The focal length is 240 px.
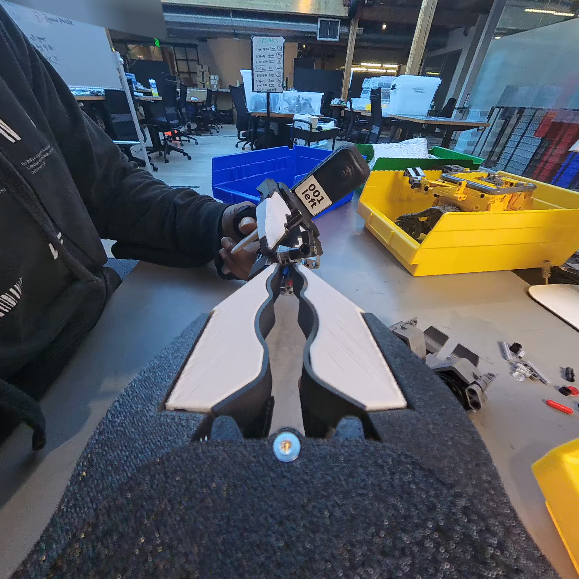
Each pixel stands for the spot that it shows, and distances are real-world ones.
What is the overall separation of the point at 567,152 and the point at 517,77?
1543mm

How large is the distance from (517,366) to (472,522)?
276 millimetres

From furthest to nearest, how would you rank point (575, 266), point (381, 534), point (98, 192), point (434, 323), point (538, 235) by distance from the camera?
point (575, 266)
point (538, 235)
point (98, 192)
point (434, 323)
point (381, 534)

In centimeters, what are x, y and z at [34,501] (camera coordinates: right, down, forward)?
(-15.7, 13.1, 15.0)

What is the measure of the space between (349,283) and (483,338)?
16.4 centimetres

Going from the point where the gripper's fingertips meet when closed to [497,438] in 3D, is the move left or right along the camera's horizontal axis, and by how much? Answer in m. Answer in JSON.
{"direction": "right", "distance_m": 0.162}

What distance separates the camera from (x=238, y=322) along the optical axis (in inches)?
3.55

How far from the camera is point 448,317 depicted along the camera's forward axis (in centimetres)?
29.7

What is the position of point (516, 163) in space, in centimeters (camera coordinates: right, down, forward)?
(378.7, -210.3, 404.8)

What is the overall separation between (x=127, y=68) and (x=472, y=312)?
6293 millimetres

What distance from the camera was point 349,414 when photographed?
2.55 inches

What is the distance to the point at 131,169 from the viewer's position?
0.352 m

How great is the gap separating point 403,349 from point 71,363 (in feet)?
0.941

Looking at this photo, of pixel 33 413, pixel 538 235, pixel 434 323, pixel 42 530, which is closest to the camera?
pixel 42 530

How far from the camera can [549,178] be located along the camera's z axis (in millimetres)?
3632

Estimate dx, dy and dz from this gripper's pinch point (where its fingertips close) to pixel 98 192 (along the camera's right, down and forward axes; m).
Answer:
(-0.251, -0.113, 0.165)

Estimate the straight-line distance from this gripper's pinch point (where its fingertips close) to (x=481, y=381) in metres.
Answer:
0.165

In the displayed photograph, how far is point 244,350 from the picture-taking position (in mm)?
79

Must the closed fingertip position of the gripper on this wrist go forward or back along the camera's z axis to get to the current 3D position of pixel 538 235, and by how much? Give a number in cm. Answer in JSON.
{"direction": "forward", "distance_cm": 18.6}

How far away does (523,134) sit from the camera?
12.891ft

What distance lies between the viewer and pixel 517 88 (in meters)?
3.885

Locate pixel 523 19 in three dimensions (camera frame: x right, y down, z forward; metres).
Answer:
(3.655, -4.225, 3.796)

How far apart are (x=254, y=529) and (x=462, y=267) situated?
1.384ft

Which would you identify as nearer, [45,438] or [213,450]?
[213,450]

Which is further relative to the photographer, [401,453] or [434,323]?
[434,323]

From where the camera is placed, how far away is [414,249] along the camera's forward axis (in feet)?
1.074

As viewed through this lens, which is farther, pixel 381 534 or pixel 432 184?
pixel 432 184
